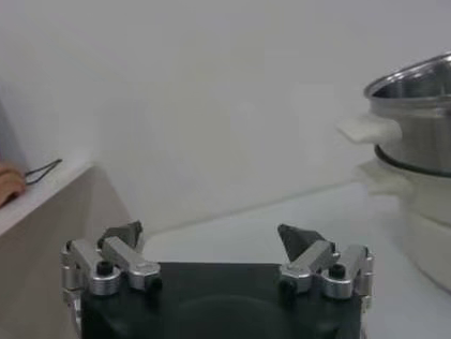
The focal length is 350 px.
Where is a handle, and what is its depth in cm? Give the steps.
Location: (365, 130)
Edge pixels: (337, 129), (400, 129)
Apparent size = 400 − 337 = 63 px
Real size ≈ 6.7 cm
Distance from the camera = focal length × real size ÷ apparent size = 350 × 6.7 ÷ 63 = 37.2 cm
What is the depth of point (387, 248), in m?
0.478
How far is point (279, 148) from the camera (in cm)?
71.3
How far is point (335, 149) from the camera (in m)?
0.700
